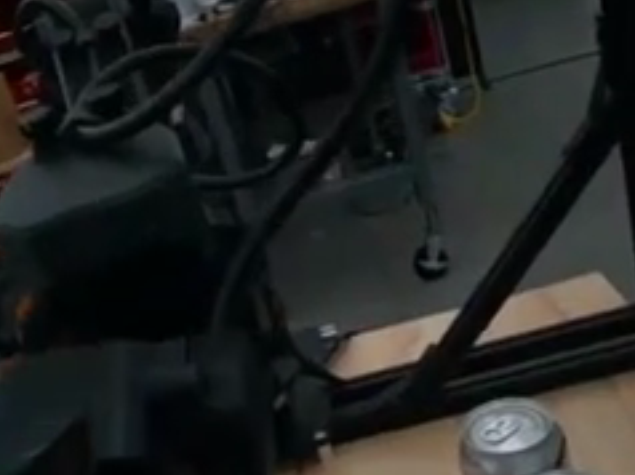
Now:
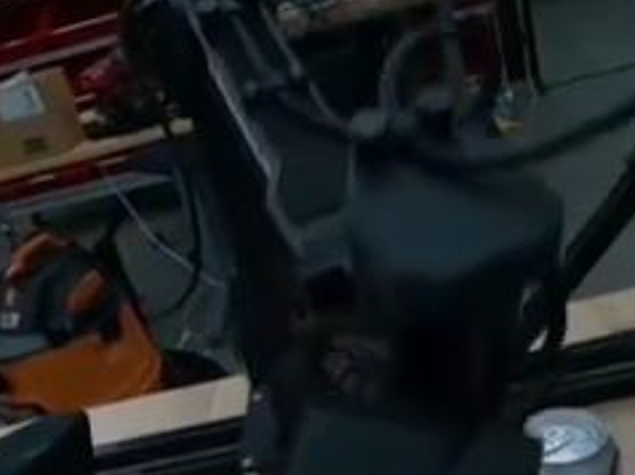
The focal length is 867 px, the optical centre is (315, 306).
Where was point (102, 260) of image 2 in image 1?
[51, 268]
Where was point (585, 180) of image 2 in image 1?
[525, 172]
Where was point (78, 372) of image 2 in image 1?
hidden
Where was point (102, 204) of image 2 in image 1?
hidden
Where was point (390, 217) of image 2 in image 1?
moved
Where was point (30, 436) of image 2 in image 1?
on the gripper
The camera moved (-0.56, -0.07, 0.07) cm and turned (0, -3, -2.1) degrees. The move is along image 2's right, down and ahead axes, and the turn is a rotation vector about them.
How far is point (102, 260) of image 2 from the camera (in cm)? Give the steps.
In image 1: (51, 268)
Lens distortion: small
Corrected for the turn = (51, 268) rotated by (0, 3, 2.1) degrees = (101, 260)
Parallax in x = 101 - 102 = -1 px, too small to triangulate
Depth by eye ≈ 241.3 cm
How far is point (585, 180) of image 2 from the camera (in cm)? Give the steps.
In image 1: (525, 172)
Lens distortion: small
Corrected for the turn = (525, 172) rotated by (0, 3, 2.1) degrees = (579, 179)
Parallax in x = 579 - 585 = -6 px, too small to triangulate
Depth by eye ≈ 324.9 cm
